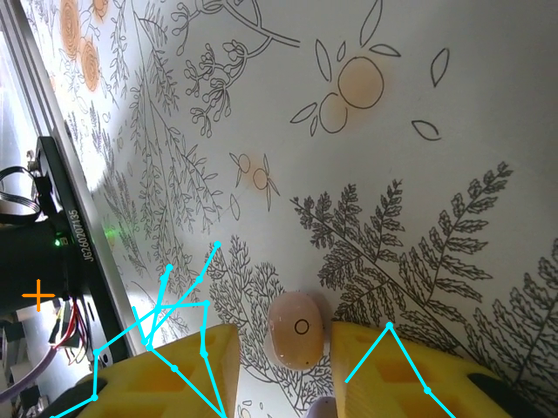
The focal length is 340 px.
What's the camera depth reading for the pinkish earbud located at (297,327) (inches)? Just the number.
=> 3.6
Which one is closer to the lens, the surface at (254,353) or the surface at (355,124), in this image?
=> surface at (355,124)
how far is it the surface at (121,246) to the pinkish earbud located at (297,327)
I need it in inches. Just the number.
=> 6.1
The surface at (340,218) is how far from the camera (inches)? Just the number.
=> 3.5
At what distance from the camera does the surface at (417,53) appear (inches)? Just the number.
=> 2.7
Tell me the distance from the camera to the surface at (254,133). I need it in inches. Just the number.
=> 4.3
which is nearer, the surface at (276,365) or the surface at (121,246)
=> surface at (276,365)
